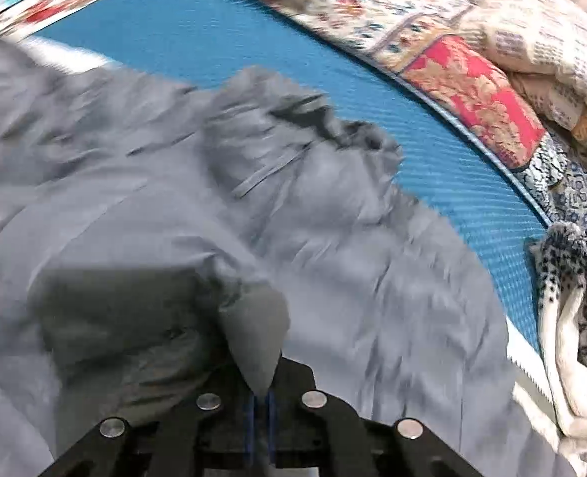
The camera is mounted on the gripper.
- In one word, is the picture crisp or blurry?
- Blurry
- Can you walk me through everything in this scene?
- A crumpled grey garment is spread over a blue textured surface, with part of it bunched up near the dark gripper at the bottom. The gripper has visible round silver screws or bolts. Patterned fabrics, including a red floral section, lie along the upper right, and more cloth sits at the right edge.
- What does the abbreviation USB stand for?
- Universal Serial Bus
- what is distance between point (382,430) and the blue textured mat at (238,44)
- 16.8 inches
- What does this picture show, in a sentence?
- A dark gripper is at a rumpled grey garment lying on a blue surface, with patterned fabrics off to the side.
